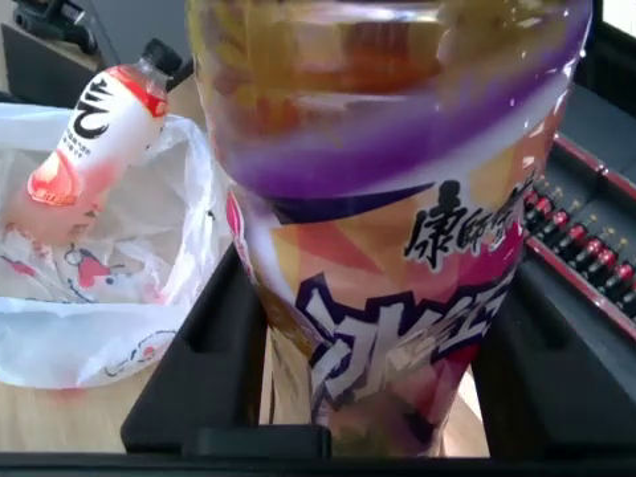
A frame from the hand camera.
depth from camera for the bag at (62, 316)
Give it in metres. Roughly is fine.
Around 0.31 metres.
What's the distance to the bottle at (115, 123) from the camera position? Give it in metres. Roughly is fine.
Around 0.35 metres.
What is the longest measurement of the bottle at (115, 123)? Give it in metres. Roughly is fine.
Around 0.21 metres.
